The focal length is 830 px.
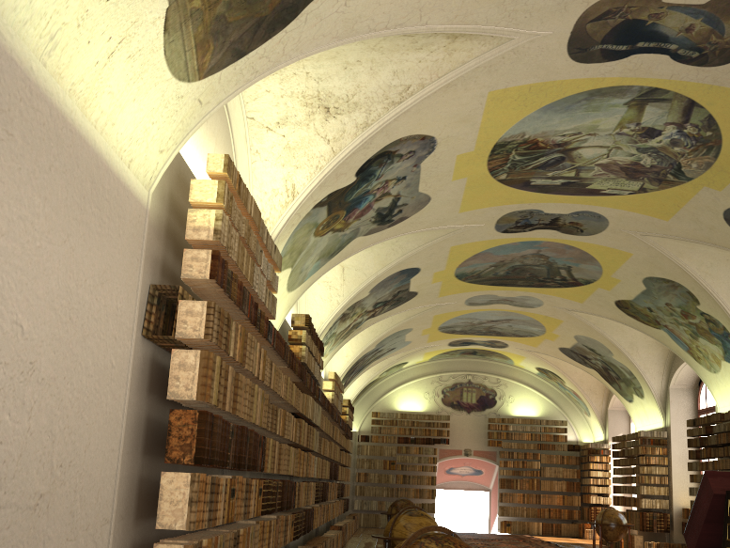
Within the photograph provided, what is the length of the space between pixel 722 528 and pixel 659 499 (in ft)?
71.4

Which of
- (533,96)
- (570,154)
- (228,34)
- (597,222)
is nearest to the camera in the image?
(228,34)

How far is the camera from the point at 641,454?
2666cm

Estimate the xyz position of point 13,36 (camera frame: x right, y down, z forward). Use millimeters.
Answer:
(-2015, -1363, 4864)

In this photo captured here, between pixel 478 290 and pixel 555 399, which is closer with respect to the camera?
pixel 478 290

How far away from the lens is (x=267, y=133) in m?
11.5

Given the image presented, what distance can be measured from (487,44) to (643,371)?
18.9 meters

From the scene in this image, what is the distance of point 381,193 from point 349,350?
44.5 feet

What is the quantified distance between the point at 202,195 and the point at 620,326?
20.2 meters

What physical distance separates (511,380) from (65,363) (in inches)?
1279

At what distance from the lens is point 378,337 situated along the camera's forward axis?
26823 millimetres

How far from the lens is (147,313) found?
7.82 metres

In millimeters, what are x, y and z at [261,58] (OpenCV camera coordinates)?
(-992, -2067, 8087)

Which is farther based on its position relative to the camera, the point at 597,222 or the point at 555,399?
the point at 555,399

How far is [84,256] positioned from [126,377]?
1434 millimetres

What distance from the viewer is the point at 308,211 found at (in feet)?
41.1

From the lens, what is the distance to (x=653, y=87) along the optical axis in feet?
39.4

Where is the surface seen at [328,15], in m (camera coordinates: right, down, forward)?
(-0.36, -2.55, 8.30)

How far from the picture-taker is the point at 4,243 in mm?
4828

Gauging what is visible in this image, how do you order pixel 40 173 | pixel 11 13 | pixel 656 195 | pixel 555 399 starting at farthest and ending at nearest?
1. pixel 555 399
2. pixel 656 195
3. pixel 40 173
4. pixel 11 13

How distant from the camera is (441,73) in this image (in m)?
10.9

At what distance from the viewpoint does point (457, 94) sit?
11.6 m

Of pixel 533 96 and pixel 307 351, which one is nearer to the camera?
pixel 533 96
